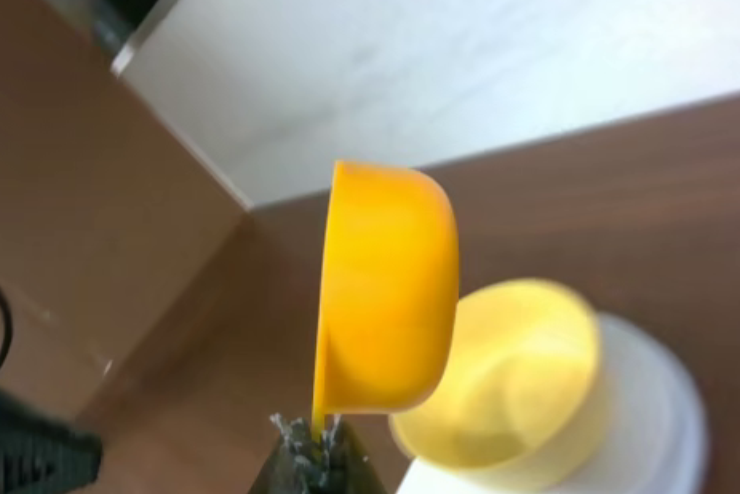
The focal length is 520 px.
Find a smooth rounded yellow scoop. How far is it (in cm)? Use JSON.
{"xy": [389, 282], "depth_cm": 9.4}
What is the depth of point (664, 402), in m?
0.25
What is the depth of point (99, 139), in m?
0.94
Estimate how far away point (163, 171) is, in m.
1.00
